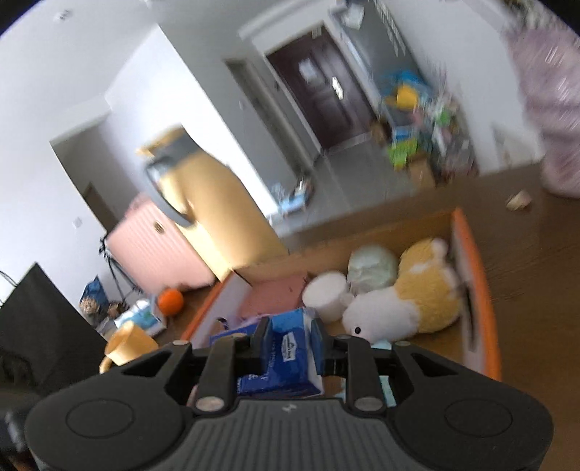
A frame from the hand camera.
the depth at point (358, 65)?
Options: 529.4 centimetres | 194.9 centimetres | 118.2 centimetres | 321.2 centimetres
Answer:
321.2 centimetres
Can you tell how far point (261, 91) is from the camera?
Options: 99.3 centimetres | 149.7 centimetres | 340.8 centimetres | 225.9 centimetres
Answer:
340.8 centimetres
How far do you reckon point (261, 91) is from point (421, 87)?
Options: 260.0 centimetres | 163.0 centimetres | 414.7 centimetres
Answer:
260.0 centimetres
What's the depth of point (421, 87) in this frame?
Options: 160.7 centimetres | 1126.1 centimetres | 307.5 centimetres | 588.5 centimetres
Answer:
160.7 centimetres
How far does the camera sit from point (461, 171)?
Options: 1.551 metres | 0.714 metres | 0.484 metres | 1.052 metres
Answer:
1.551 metres
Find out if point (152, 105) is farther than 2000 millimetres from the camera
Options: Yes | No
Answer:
Yes
